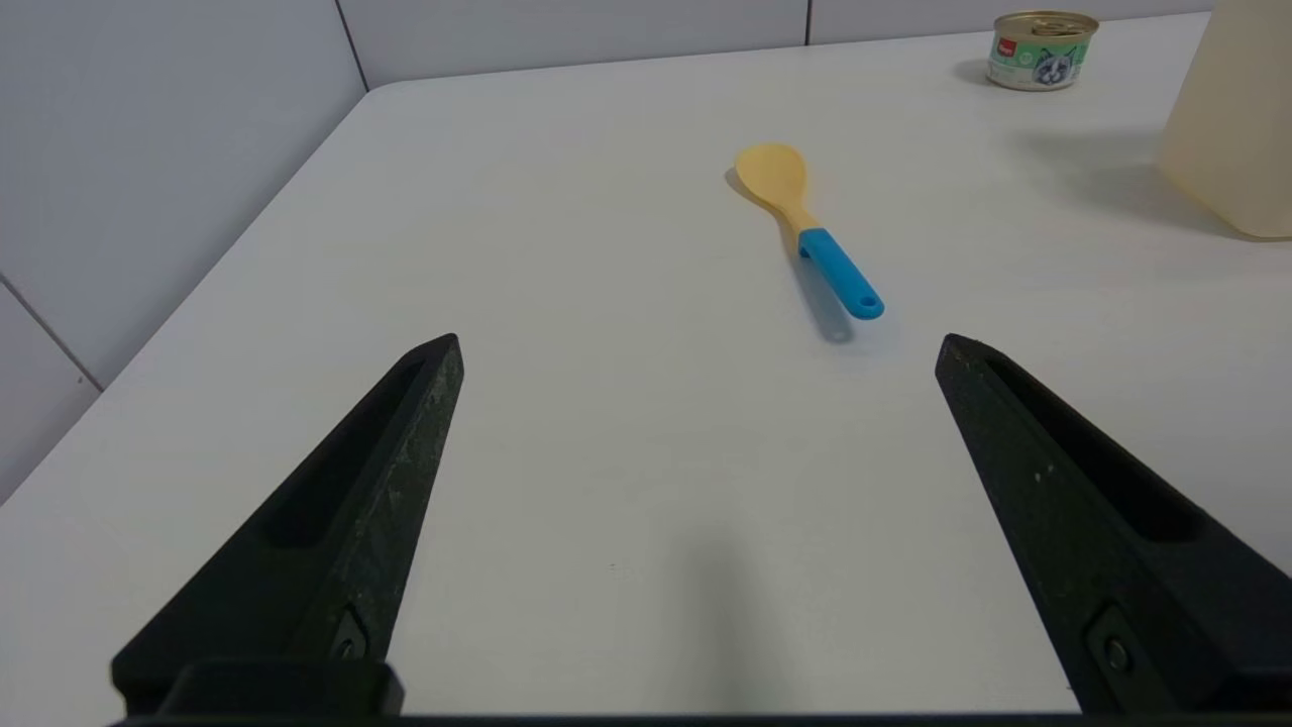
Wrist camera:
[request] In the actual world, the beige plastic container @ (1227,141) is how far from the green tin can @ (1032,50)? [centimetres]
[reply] ~17.8 cm
